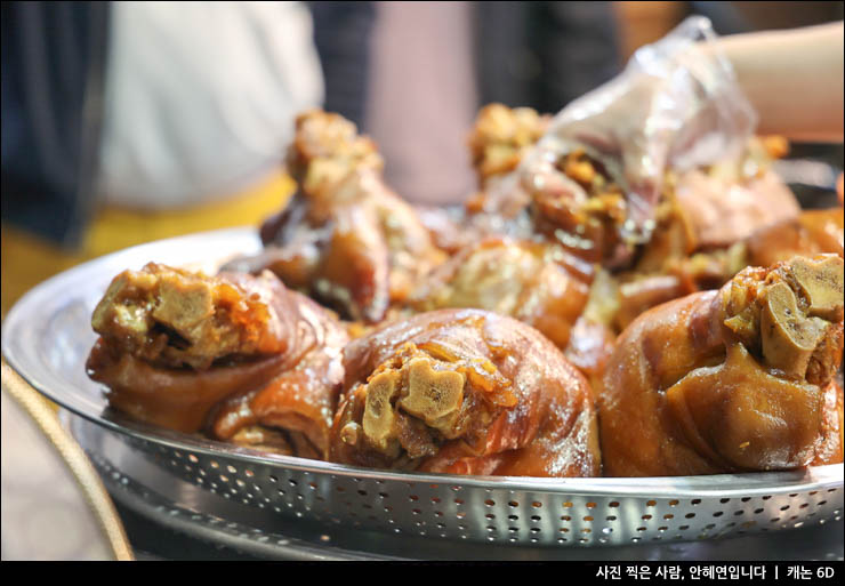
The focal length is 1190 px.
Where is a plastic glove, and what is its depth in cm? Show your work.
Location: (650, 123)
Edge pixels: (529, 190), (732, 71)
Apparent size = sqrt((732 - 529)^2 + (190 - 71)^2) = 235 px
Actual size ≈ 16.7 cm
Depth = focal length * actual size / apparent size = 1190 * 16.7 / 235 = 84.6 cm
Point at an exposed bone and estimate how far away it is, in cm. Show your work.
Location: (788, 331)
Edge pixels: (777, 283), (801, 377)
Apparent size = sqrt((801 - 777)^2 + (377 - 283)^2) = 97 px
Actual size ≈ 4.4 cm
Depth = focal length * actual size / apparent size = 1190 * 4.4 / 97 = 54.0 cm
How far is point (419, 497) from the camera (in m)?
0.58
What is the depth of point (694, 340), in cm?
58.9
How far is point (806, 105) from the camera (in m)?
0.85
